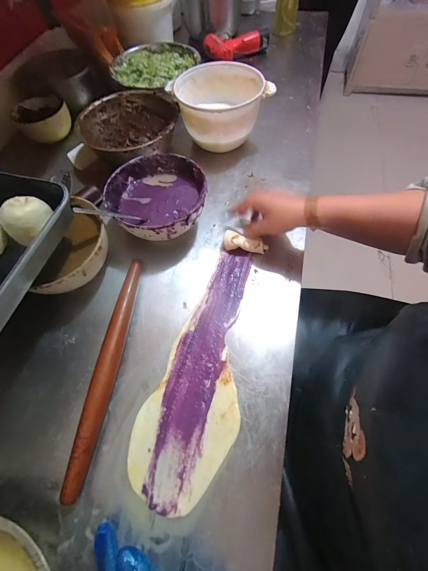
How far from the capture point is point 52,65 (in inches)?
27.59

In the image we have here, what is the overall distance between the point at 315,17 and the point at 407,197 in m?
1.110

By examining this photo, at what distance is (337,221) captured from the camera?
373 millimetres

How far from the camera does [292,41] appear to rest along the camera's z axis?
2.883 feet

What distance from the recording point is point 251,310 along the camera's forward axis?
16.71 inches

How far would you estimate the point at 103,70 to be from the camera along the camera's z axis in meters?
0.734

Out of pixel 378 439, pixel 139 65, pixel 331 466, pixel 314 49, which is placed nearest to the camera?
pixel 378 439

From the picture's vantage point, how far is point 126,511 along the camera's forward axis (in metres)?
0.315

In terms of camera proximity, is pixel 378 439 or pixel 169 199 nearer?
pixel 378 439

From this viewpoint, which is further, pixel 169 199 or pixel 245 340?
pixel 169 199

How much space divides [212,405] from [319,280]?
317 millimetres

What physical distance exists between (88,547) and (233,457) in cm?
19.3

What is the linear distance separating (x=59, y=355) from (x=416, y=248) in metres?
0.545

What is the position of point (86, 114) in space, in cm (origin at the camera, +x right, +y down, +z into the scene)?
(-29.7, -40.0, 59.6)

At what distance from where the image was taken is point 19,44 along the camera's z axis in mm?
755

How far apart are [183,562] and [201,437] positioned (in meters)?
0.123

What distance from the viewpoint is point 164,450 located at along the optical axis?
33.9 centimetres

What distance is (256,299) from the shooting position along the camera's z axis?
1.421 feet

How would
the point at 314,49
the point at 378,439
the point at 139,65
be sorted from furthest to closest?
the point at 314,49 > the point at 139,65 > the point at 378,439

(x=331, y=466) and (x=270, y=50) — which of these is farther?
(x=270, y=50)

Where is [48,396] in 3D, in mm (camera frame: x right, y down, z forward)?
(-245, 164, 378)

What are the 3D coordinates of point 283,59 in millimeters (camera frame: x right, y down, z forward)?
(223, -725, 822)

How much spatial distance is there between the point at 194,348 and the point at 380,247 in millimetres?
320
